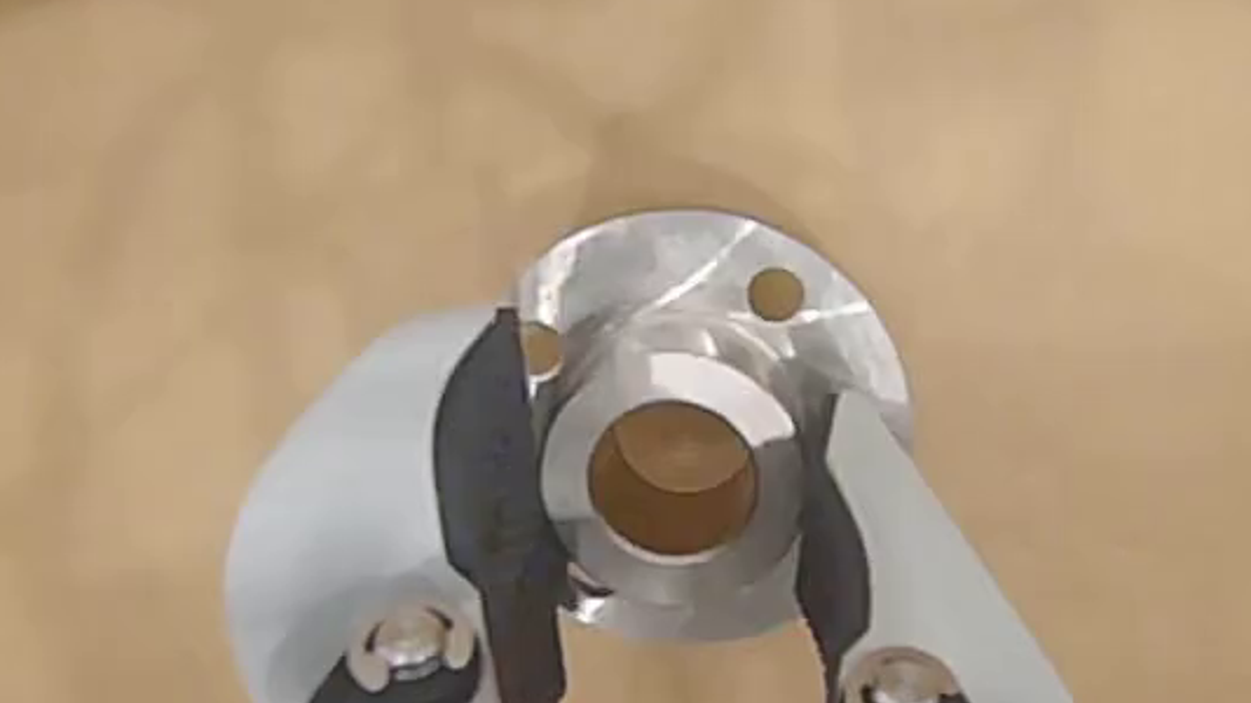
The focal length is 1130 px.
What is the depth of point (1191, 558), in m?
0.168
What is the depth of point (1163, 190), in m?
0.153
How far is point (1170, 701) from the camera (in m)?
0.175
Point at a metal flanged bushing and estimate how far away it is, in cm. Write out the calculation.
Location: (689, 338)
Opposite edges: (692, 211), (751, 633)
Size in the image = sqrt((751 - 692)**2 + (633 - 211)**2) = 426 px
Physical size ~ 5.4 cm
Depth = focal length * physical size / size in the image = 1130 * 5.4 / 426 = 14.3 cm
